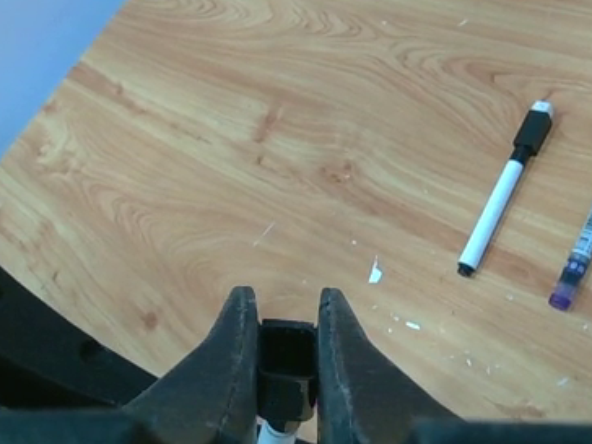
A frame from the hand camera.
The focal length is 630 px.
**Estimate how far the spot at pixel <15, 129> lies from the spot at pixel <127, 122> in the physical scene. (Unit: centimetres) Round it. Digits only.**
22

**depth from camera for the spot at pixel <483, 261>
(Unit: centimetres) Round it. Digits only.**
35

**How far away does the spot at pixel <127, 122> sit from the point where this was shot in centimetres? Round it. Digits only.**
59

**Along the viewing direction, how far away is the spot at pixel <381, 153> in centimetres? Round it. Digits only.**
42

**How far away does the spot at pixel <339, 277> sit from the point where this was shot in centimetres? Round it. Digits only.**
39

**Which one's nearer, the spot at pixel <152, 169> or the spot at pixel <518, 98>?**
spot at pixel <518, 98>

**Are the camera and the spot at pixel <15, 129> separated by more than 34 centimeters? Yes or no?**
Yes.

